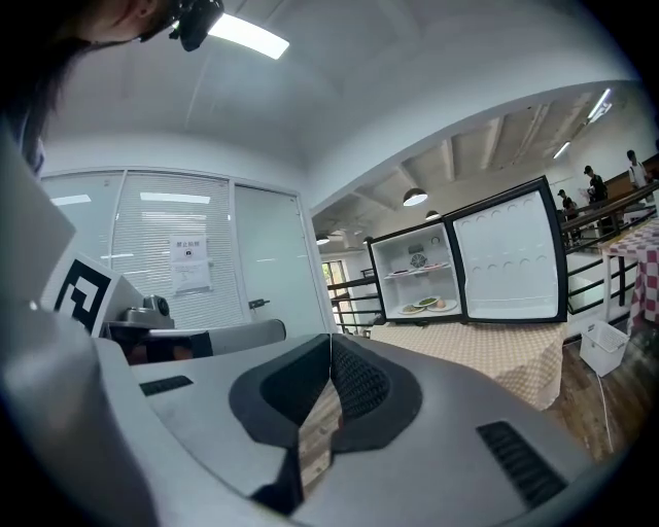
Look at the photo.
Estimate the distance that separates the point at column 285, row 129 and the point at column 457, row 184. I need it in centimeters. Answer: about 483 centimeters
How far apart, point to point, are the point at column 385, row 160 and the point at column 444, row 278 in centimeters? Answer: about 136 centimeters
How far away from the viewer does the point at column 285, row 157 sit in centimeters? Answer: about 217 centimeters
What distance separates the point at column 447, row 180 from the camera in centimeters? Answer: about 384 centimeters
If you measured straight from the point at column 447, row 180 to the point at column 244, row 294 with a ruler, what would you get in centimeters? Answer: about 582 centimeters
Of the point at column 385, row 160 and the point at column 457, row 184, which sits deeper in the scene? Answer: the point at column 457, row 184
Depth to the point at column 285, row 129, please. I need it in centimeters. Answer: about 224 centimeters
